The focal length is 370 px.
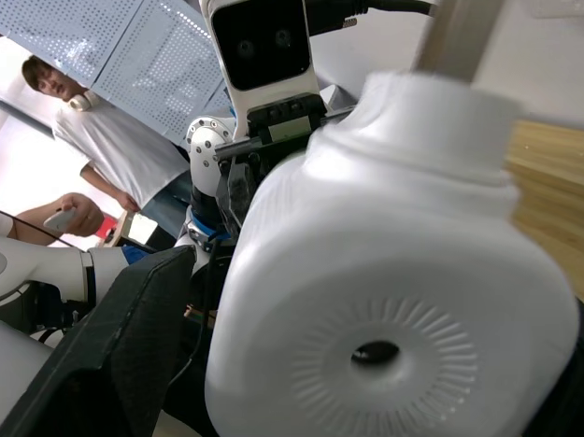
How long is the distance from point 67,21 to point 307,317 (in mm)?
1372

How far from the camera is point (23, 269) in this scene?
30.6cm

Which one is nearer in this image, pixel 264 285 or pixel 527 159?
pixel 264 285

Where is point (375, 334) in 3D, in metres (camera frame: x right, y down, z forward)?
(0.015, 0.021, 0.065)

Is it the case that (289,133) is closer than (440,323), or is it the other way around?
(440,323)

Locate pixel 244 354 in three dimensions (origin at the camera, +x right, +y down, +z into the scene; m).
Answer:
(-0.009, 0.025, 0.067)

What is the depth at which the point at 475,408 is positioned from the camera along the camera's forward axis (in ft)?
0.217

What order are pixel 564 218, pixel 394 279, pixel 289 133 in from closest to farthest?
pixel 394 279
pixel 289 133
pixel 564 218

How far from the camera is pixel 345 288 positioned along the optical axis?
0.203 feet

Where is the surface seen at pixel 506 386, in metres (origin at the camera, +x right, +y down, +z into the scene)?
(0.038, 0.029, 0.063)

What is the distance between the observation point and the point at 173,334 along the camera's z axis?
83mm

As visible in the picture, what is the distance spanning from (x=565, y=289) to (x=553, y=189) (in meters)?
0.372

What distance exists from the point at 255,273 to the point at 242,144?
11.7cm

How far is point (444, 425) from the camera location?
0.230ft

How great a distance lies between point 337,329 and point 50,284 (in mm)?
335

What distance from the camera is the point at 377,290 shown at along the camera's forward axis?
0.062 meters

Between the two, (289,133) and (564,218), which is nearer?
(289,133)

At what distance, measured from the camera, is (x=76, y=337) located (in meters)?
0.062

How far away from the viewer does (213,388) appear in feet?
0.239

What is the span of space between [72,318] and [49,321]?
0.018m

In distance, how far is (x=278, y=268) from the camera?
0.208 feet

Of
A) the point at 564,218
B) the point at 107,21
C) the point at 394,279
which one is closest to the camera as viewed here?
the point at 394,279
